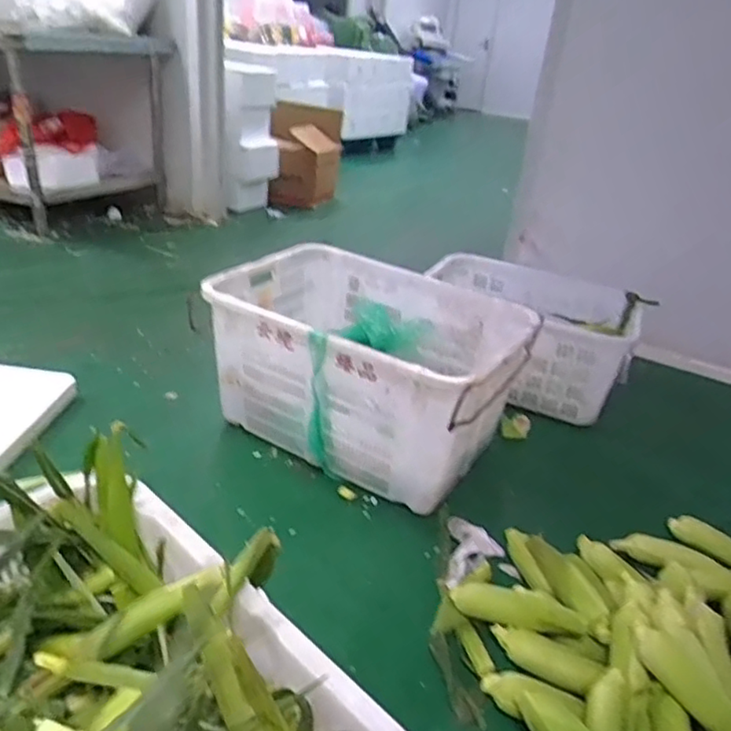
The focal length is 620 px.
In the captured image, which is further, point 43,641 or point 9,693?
point 43,641

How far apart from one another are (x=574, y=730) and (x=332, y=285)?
1180mm

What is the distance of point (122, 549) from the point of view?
0.722m

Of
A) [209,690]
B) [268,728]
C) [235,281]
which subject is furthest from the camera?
[235,281]

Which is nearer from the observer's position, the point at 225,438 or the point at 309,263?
the point at 225,438

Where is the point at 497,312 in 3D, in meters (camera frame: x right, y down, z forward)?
(0.317, -0.128, 1.505)

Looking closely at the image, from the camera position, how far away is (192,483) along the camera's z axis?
4.431 ft

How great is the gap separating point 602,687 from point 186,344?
140.3 cm

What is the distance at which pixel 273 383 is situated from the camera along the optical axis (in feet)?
4.604

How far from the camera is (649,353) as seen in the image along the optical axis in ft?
7.479

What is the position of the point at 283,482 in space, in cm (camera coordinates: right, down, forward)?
(-18.2, 25.8, 138.1)

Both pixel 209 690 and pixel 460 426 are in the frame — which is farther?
pixel 460 426

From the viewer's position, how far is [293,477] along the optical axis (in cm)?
140.3

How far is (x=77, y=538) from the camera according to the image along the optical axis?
712 millimetres

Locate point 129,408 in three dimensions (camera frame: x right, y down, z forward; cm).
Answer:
(-61.0, 11.1, 161.3)

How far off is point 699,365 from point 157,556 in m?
2.018

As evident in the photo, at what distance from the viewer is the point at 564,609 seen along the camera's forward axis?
101.7 centimetres

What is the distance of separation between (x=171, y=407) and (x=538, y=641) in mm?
1053

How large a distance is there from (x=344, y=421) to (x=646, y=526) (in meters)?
1.136

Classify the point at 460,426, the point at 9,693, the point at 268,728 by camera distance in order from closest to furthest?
the point at 268,728 → the point at 9,693 → the point at 460,426

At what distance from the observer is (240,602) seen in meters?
0.637

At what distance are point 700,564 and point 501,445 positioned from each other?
587mm

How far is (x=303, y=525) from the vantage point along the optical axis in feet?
4.182
